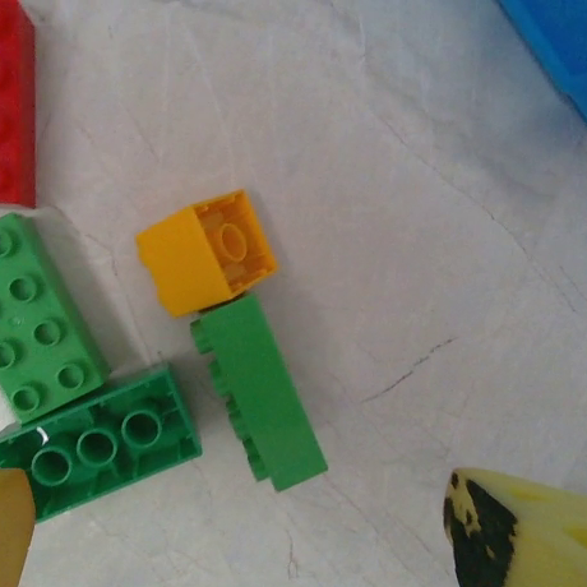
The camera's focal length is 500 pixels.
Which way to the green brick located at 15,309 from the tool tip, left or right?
left
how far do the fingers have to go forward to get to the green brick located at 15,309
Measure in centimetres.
7.7
